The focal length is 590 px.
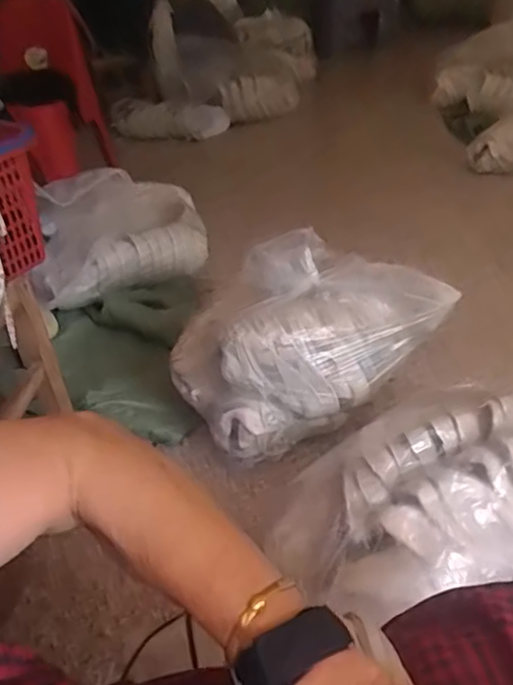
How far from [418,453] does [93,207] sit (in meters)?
1.034

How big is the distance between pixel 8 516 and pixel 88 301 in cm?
107.9

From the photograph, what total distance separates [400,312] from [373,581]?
1.400 ft

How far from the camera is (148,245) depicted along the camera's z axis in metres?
1.374

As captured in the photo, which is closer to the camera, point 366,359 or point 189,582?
point 189,582

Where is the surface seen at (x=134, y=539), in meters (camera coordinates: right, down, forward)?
(-0.066, 0.107, 0.315)

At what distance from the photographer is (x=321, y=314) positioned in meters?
0.922

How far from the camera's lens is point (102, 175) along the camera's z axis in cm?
137.0

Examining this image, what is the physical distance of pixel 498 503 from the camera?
2.325 ft

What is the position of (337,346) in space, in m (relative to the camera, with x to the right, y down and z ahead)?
(0.125, 0.006, 0.909)

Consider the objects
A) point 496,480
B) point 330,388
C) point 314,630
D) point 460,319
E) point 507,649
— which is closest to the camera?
point 314,630

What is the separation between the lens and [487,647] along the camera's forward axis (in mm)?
333

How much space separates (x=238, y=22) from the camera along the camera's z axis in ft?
8.469

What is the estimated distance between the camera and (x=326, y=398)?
92.8cm

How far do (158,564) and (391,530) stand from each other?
46.2 centimetres

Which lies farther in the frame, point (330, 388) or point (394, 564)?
point (330, 388)

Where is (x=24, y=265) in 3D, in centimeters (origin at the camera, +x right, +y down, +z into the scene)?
(-29.8, -9.9, 74.4)

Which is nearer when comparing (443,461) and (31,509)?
(31,509)

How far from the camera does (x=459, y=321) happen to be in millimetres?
1310

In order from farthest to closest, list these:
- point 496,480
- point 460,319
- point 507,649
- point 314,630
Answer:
1. point 460,319
2. point 496,480
3. point 507,649
4. point 314,630

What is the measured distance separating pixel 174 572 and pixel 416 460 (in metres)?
0.529

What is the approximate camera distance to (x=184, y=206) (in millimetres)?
1550

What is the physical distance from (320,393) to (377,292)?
195 mm
